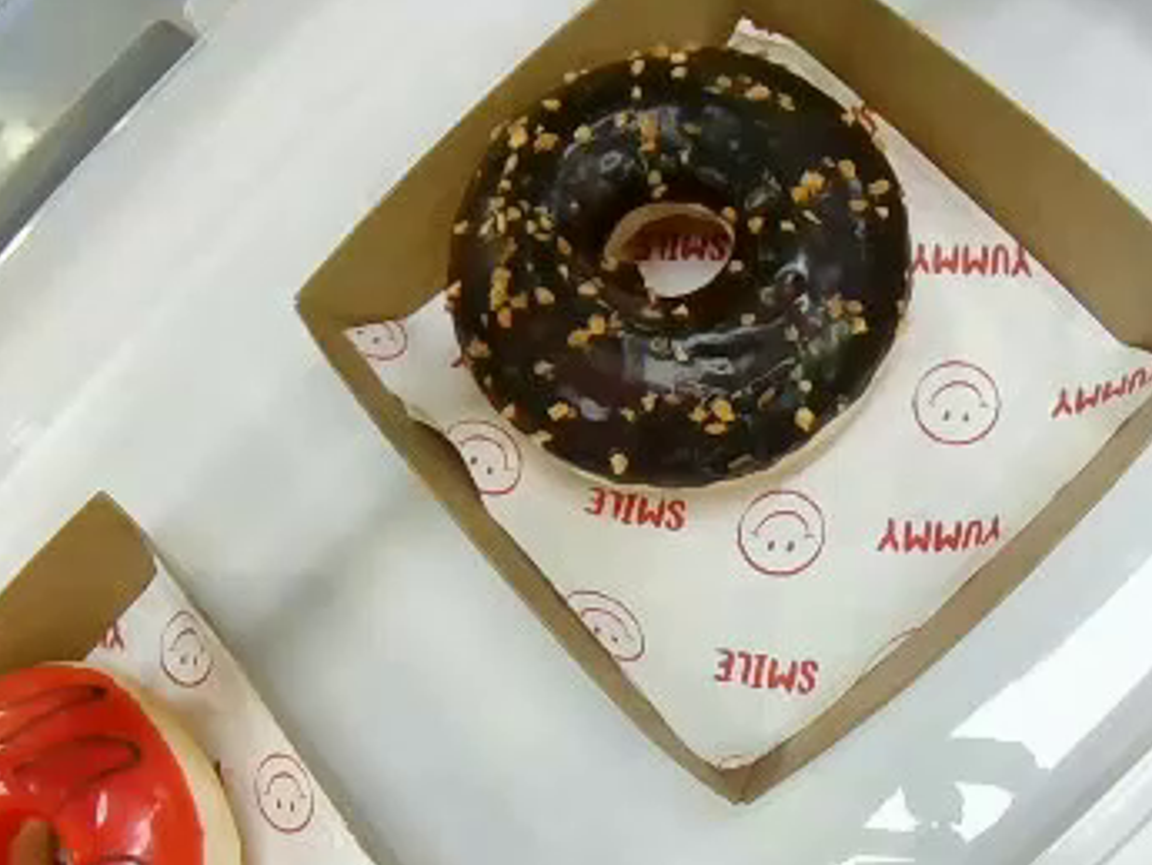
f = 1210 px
the chocolate donut at (692, 389) width across - 3.4 inches
3D dist the chocolate donut at (692, 389) to the red glazed donut at (68, 839) - 6.3 inches
the chocolate donut at (692, 389) observed depth - 8.5 inches
